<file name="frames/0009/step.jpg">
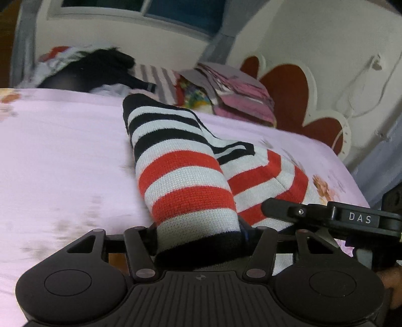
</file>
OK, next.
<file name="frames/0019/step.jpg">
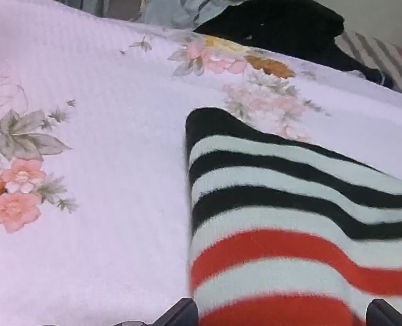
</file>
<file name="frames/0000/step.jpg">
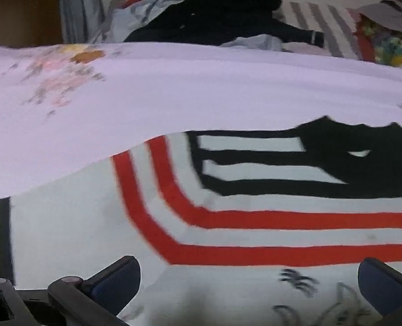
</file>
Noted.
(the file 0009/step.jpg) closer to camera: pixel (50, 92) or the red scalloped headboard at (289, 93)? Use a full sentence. Weighing pixel (50, 92) against the red scalloped headboard at (289, 93) for camera distance, the nearer is pixel (50, 92).
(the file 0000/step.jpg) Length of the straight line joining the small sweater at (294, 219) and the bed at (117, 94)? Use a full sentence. In the real scene, the small sweater at (294, 219) and the bed at (117, 94) are separated by 29.1 centimeters, point to point.
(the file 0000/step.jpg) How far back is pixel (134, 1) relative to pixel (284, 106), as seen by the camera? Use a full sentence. The distance from the camera to pixel (134, 1) minus the distance to pixel (284, 106) comes out to 93.4 centimeters.
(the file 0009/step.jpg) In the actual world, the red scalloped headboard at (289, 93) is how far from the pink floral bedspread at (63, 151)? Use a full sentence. From the red scalloped headboard at (289, 93) to the pink floral bedspread at (63, 151) it is 145.7 centimeters.
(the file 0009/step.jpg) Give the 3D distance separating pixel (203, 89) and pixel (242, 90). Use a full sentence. Taking depth into account, pixel (203, 89) and pixel (242, 90) are 23.4 centimeters apart.
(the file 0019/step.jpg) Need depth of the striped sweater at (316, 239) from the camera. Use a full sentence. In camera coordinates, the striped sweater at (316, 239) has a depth of 17.9 centimeters.
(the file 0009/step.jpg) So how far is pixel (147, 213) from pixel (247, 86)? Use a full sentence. distance from pixel (147, 213) to pixel (247, 86) is roughly 102.4 centimeters
